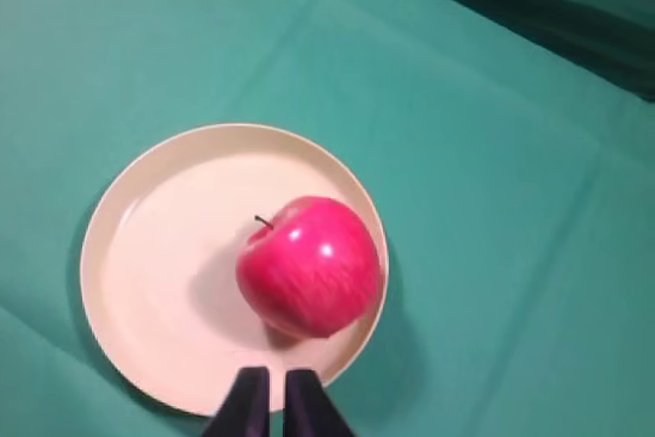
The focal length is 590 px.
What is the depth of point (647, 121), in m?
0.409
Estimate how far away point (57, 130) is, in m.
0.403
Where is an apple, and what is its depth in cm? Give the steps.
Pixel: (309, 268)
Edges: (244, 297), (372, 241)
Span in pixels = sqrt((372 - 244)**2 + (297 - 241)**2) = 140 px
True span ~ 7.4 cm
Distance = focal length * true span / span in pixels = 590 * 7.4 / 140 = 31.2 cm
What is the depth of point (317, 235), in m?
0.296
